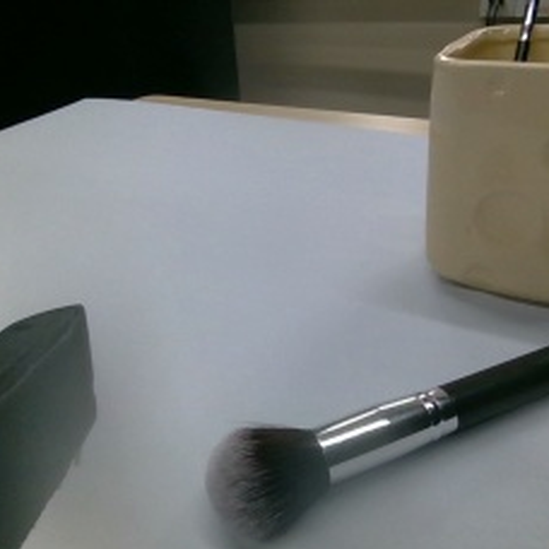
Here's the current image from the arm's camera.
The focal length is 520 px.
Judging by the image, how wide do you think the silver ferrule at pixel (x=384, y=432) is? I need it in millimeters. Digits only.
18

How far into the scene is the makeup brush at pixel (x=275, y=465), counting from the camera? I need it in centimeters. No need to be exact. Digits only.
16

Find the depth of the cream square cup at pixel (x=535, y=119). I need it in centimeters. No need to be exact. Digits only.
20

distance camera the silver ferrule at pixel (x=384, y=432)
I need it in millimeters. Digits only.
178

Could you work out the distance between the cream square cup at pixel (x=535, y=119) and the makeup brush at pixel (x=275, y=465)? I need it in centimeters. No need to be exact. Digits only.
16

